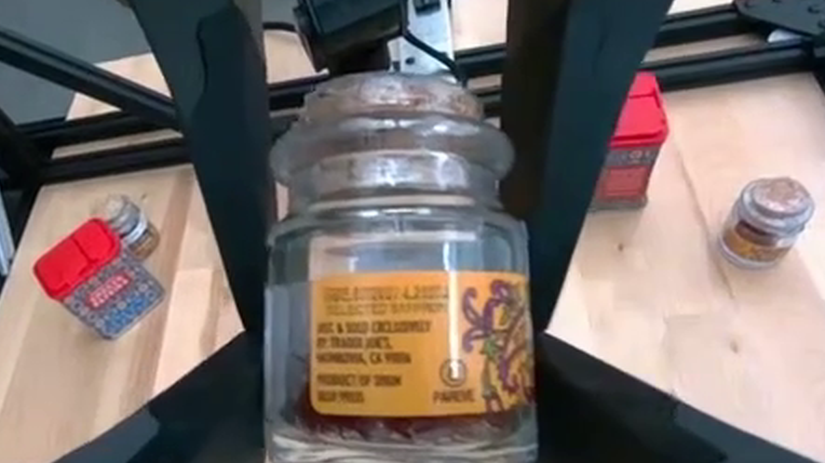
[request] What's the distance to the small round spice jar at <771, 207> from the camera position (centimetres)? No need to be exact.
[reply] 37 centimetres or so.
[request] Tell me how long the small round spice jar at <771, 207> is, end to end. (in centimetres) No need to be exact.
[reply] It comes to about 7 centimetres.
